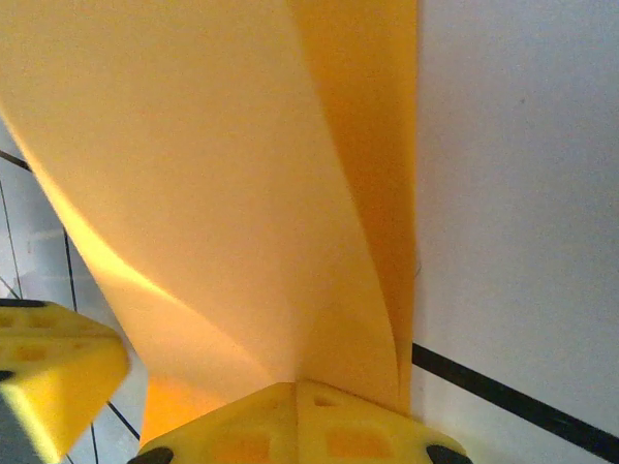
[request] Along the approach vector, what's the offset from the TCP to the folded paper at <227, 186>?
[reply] About 0.011 m.
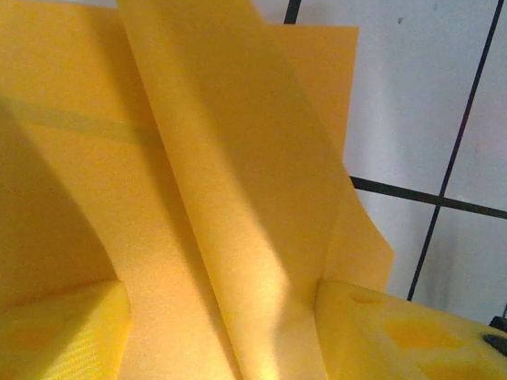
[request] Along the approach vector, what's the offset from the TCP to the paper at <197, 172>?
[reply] About 0.009 m.
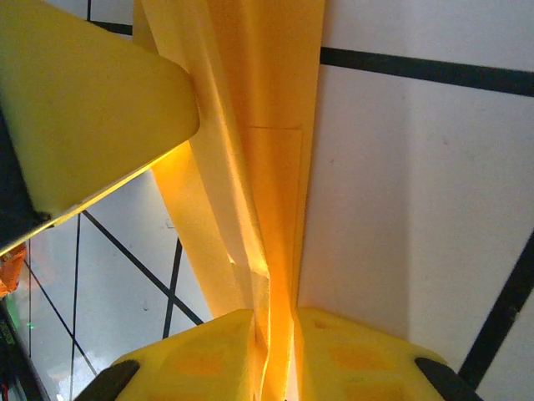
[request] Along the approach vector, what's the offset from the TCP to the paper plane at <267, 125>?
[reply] About 0.022 m.
